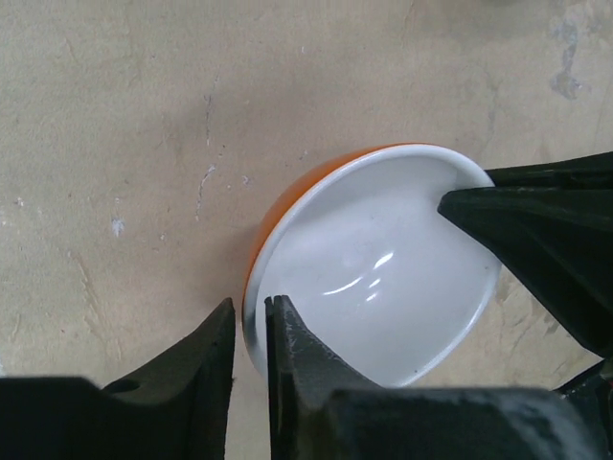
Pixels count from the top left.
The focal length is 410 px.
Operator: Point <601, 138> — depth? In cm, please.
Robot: 35.8
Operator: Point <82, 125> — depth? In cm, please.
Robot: 18.5
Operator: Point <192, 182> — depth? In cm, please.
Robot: 21.0
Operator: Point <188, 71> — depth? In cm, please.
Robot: 20.5
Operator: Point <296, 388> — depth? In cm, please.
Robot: 7.0
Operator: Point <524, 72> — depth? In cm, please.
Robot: 31.1
